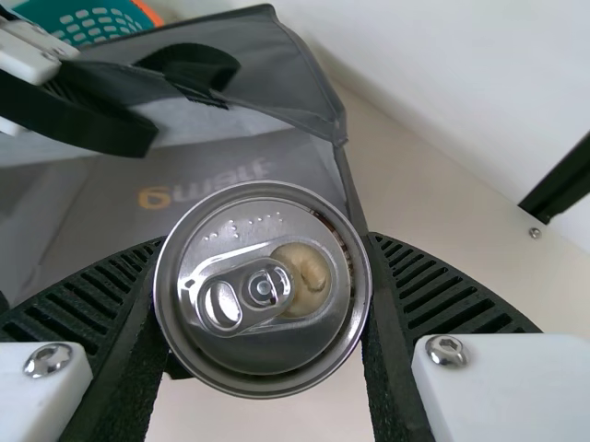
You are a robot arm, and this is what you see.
### Depth check: which is nearer the camera, the point at [144, 140] or the point at [562, 234]?
point at [144, 140]

### The point at [497, 20] is how far from the camera? Use millimetres.
325

### Depth of the point at [395, 73] from the viewer? Use millimetres.
463

### Order the point at [59, 23] and the point at [426, 226] by distance to the camera: which is closest?
point at [426, 226]

### Estimate how far the point at [426, 226] lies from the point at [186, 77] in the physical scene. Use millimetres.
349

### What is the depth value of the point at [186, 77]? Use millimetres.
196

### Kindly provide the distance between the point at [59, 23] and the point at [562, 234]. Use millimetres.
867

